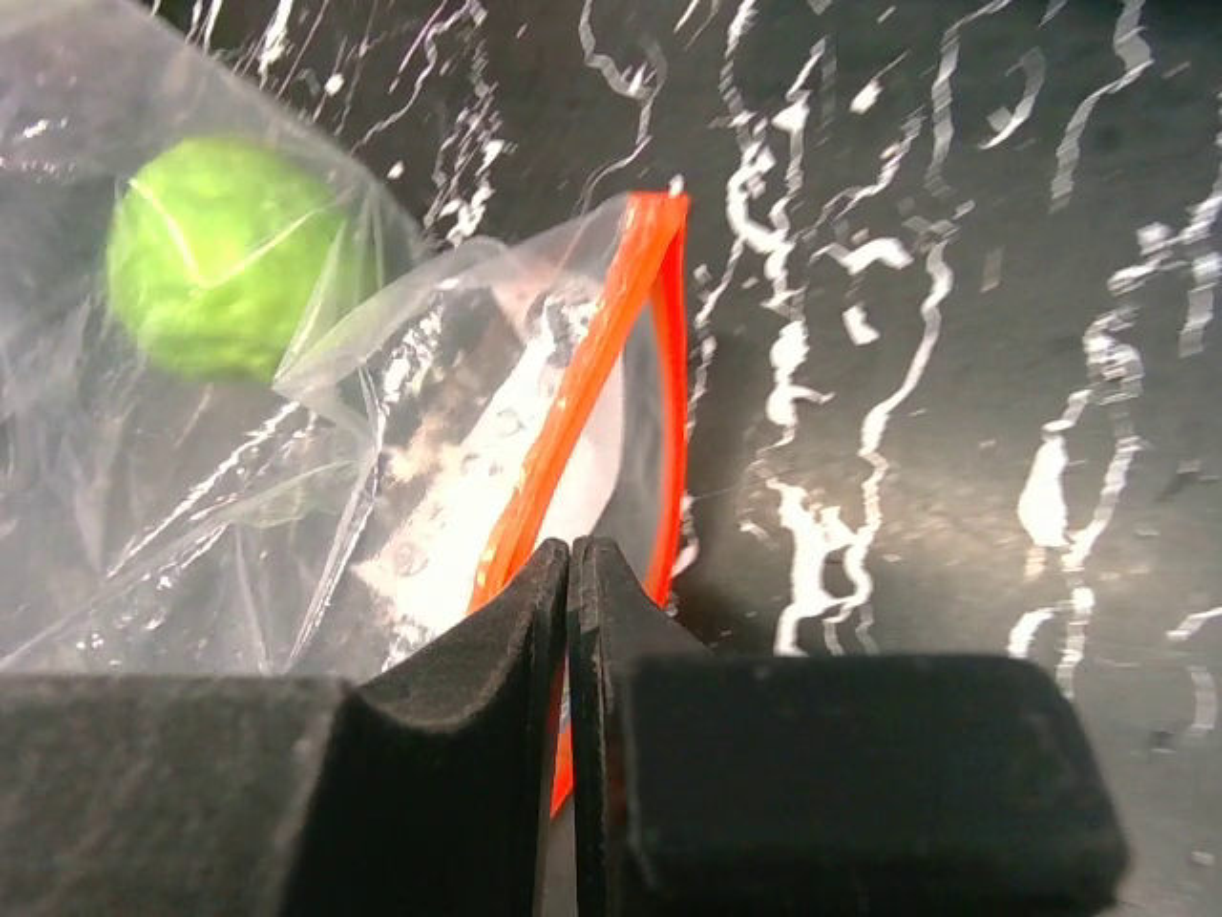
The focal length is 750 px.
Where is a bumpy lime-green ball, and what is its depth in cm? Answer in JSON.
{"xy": [226, 239], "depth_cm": 20.3}
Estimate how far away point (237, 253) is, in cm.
20.3
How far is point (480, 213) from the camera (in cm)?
24.7
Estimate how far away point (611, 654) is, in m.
0.085
